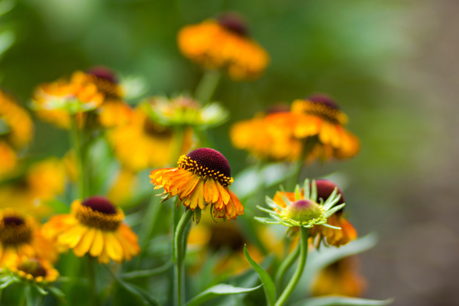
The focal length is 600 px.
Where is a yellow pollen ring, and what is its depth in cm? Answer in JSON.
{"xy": [203, 170], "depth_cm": 22.6}
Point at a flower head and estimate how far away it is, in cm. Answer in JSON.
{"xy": [94, 230], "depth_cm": 25.6}
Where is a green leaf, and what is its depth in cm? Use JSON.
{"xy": [147, 271], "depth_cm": 25.4}
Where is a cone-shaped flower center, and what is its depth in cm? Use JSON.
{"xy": [207, 164], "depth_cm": 22.7}
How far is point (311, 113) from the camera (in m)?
0.31
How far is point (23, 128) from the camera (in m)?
0.36
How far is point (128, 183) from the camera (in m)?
0.38
